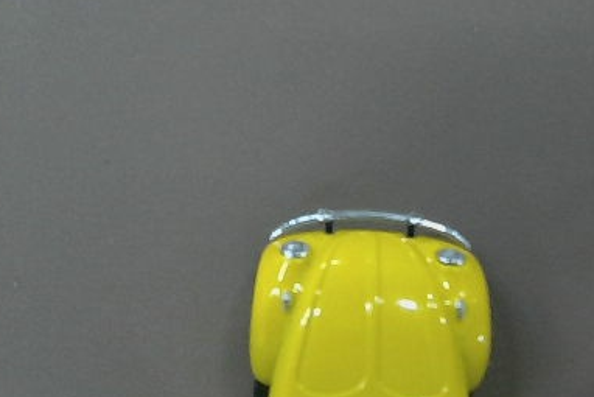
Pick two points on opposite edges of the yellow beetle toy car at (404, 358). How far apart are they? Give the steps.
True span ≈ 4.8 cm
Edge pixels: (251, 358), (490, 358)
Span in the image = 490 - 251 = 239 px
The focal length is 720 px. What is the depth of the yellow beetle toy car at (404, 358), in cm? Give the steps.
Depth = focal length × true span / span in the image = 720 × 4.8 / 239 = 14.5 cm
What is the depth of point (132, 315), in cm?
16.5
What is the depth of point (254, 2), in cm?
17.4
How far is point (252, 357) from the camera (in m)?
0.147
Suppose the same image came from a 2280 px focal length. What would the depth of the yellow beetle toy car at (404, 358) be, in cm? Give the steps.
Depth = focal length × true span / span in the image = 2280 × 4.8 / 239 = 45.8 cm
